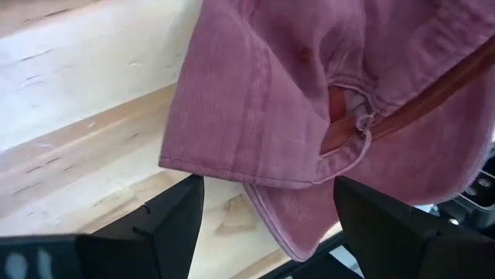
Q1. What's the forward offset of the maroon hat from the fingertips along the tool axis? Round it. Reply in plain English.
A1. The fingertips would draw level with the maroon hat after a forward move of 7 cm.

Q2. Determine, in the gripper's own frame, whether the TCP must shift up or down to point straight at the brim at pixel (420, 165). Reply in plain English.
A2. To aim directly at the brim at pixel (420, 165), the end effector must shift, in its own frame, down.

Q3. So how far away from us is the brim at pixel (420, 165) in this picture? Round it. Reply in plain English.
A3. The scene depth at the brim at pixel (420, 165) is 17 cm.

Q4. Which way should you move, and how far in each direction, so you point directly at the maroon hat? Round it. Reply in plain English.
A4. To center the maroon hat on the tool axis, the gripper moves 4 cm to the right and 3 cm up.

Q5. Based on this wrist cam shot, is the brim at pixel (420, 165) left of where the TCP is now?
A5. No.

